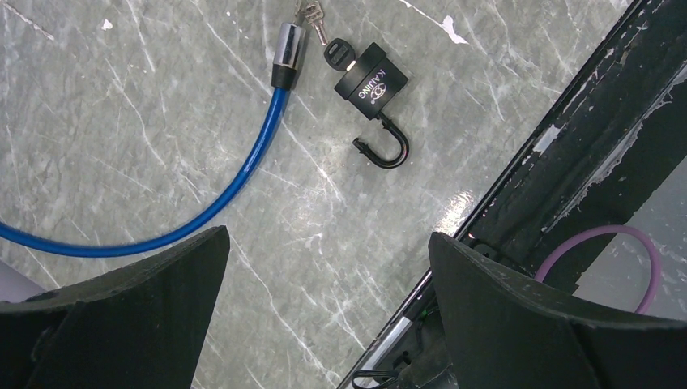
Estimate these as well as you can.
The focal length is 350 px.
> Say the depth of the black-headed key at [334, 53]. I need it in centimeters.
approx. 33.3 centimeters
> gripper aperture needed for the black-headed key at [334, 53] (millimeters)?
approx. 28 millimeters
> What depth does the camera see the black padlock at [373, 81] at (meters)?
approx. 0.325 meters
